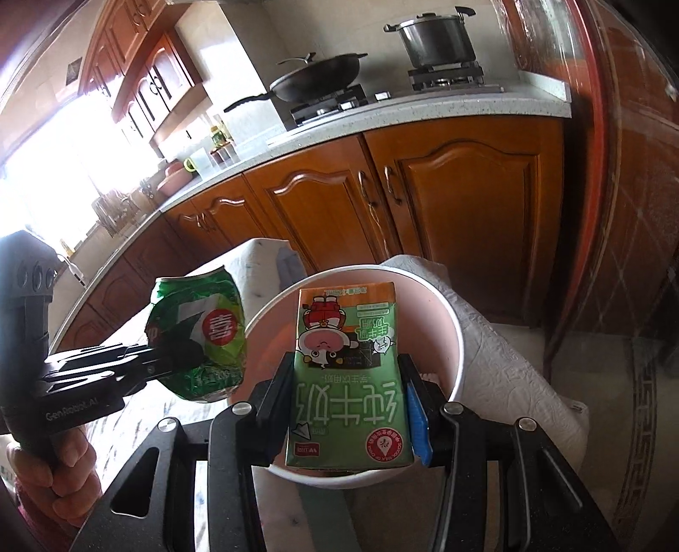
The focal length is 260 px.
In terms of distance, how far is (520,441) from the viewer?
5.6 cm

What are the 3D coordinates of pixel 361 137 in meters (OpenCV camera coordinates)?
(0.038, -0.351, 0.524)

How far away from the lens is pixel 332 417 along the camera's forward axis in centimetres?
9.1

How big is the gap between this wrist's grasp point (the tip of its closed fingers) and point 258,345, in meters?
0.150

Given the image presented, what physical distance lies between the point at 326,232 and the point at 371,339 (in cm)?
75.1

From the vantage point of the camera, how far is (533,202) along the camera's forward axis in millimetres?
448

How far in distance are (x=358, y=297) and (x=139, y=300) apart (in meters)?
1.597

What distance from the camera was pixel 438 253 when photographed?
70.0 cm

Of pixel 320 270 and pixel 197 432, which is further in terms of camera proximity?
pixel 320 270

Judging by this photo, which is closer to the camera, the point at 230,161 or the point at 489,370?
the point at 489,370

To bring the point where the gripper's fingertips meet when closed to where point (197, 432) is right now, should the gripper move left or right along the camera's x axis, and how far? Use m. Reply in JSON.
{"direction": "left", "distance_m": 0.048}

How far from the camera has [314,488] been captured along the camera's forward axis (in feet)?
0.643

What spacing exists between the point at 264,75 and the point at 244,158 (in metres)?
0.397

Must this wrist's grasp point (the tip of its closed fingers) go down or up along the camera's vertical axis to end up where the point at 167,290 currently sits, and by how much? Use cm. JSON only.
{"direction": "up", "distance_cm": 3.7}

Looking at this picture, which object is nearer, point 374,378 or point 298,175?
point 374,378

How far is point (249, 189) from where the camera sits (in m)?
0.809

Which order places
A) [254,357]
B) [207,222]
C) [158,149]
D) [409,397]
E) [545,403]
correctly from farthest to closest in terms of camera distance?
[158,149]
[207,222]
[545,403]
[254,357]
[409,397]

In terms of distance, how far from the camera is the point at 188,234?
49.59 inches

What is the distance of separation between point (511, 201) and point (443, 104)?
0.262 meters

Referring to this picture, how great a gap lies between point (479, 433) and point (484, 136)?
540mm

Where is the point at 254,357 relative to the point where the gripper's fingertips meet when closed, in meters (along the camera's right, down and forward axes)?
(-0.090, 0.028, 0.113)

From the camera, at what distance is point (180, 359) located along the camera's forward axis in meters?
0.131

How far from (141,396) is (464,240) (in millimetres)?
767

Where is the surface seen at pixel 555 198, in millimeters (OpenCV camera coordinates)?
(461, -202, 407)

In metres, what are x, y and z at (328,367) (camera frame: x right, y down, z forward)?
(-0.006, 0.031, 0.102)

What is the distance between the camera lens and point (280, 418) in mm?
82

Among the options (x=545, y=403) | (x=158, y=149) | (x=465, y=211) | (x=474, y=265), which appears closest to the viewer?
(x=545, y=403)
